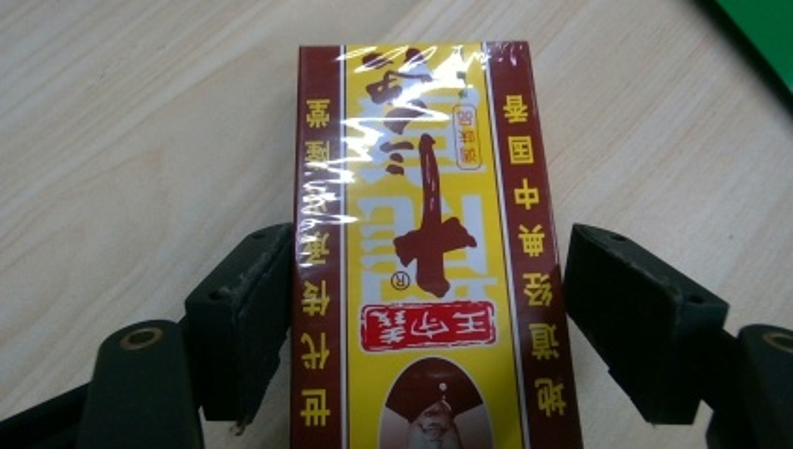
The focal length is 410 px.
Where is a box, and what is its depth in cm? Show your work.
Pixel: (431, 343)
Opposite edges: (296, 245), (554, 245)
Size in pixels = 554 − 296 = 258 px
True size ≈ 5.3 cm
Distance from the camera = focal length × true size / size in pixels = 410 × 5.3 / 258 = 8.4 cm
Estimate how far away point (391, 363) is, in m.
0.08
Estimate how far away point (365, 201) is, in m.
0.09
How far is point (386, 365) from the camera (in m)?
0.08
